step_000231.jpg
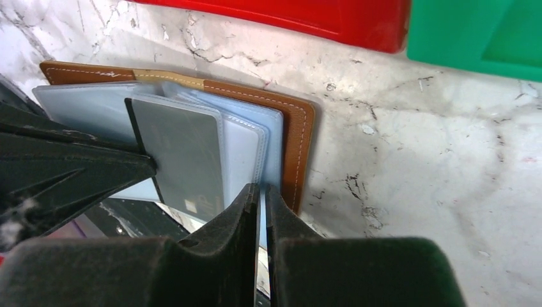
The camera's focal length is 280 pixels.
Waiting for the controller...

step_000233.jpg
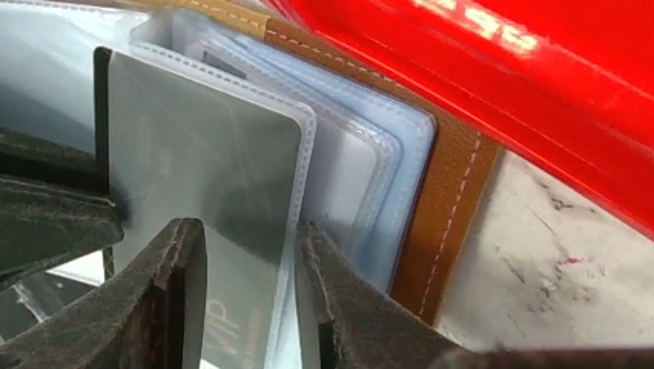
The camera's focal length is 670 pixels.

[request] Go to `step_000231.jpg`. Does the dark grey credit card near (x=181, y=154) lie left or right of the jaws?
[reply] I'd say left.
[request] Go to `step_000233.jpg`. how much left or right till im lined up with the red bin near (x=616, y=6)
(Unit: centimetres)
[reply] 4.4 cm to the right, roughly.
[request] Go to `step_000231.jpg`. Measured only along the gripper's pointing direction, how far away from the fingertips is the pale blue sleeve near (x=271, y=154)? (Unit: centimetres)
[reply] I'd say 0.7 cm.
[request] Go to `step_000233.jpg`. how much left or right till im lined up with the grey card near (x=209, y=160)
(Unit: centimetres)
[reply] Roughly 0.9 cm to the left.
